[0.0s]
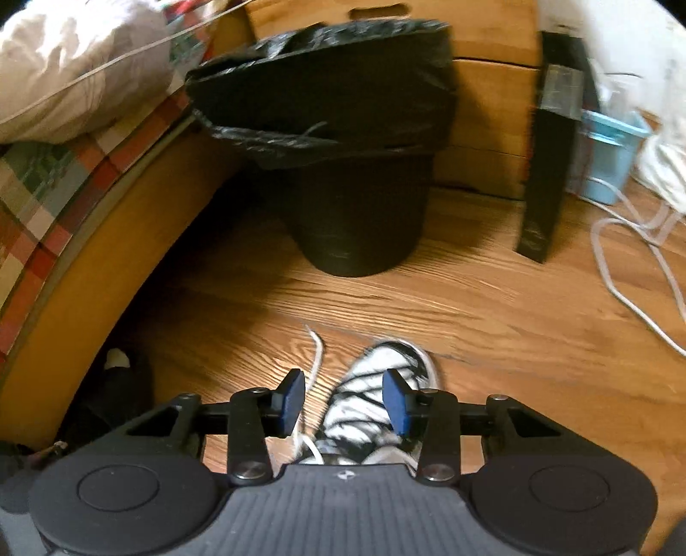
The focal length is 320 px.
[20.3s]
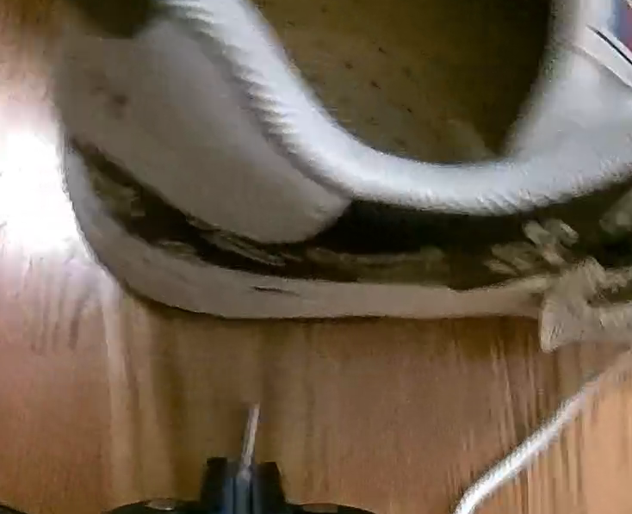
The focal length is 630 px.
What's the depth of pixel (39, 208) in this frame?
18.9 cm
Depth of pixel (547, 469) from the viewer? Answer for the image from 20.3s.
19.4 cm
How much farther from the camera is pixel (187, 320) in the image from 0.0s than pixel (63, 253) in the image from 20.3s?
26.2 cm
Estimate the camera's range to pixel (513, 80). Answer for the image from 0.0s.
30.8 cm
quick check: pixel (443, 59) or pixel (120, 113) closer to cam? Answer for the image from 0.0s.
Pixel (443, 59)
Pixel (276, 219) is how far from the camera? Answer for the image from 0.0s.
54.9 cm
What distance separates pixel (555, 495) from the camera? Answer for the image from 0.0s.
4.1 cm
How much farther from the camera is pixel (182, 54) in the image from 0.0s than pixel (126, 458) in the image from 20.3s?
11.8 cm
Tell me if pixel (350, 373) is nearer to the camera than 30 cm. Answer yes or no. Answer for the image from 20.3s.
Yes
